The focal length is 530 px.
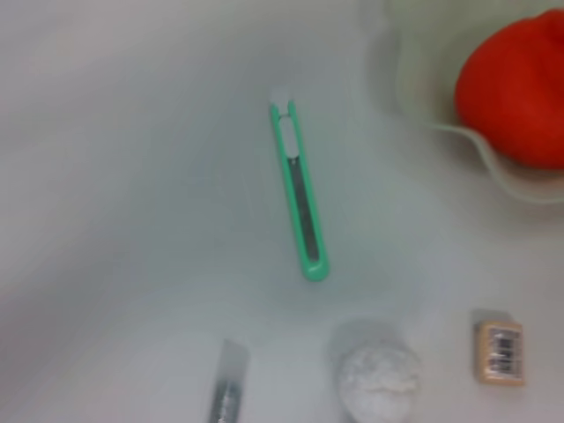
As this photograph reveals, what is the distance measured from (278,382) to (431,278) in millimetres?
103

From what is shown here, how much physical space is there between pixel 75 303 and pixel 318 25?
0.240m

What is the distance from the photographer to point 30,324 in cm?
30.8

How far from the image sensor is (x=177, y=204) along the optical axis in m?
0.329

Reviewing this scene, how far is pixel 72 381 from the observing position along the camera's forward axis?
0.295 metres

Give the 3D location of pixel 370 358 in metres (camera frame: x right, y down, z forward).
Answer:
(0.044, 0.078, 0.288)

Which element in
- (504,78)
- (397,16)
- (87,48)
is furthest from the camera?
(87,48)

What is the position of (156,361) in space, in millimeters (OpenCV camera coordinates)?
(-72, 82, 296)

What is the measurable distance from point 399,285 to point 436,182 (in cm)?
6.9

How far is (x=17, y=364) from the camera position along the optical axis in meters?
0.300

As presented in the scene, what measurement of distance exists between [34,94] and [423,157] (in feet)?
0.854

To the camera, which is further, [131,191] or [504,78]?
[131,191]

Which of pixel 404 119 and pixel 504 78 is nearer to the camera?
pixel 504 78

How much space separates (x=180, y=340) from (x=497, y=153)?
8.05 inches

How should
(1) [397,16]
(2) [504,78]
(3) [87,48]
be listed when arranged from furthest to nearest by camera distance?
(3) [87,48] > (1) [397,16] > (2) [504,78]

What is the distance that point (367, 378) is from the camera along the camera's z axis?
284 mm

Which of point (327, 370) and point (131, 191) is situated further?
point (131, 191)

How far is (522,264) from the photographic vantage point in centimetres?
30.2

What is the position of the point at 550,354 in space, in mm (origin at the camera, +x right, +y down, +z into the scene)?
(138, 75, 284)

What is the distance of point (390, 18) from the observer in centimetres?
37.0

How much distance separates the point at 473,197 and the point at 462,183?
11 mm

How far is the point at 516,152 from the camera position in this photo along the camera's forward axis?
28.6 cm

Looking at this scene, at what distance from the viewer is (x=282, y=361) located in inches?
11.46
